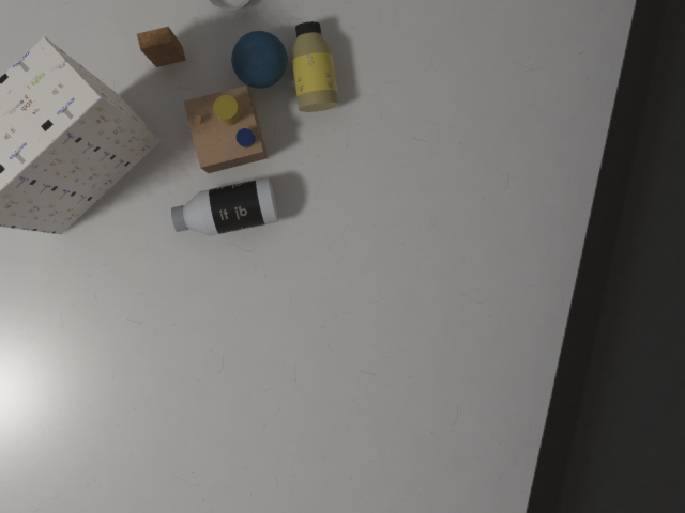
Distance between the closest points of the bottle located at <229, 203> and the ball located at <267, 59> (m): 0.106
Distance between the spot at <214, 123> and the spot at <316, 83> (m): 0.127
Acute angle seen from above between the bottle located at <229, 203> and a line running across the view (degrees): 12
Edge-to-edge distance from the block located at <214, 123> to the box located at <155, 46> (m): 0.062
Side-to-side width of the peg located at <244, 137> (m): 0.020
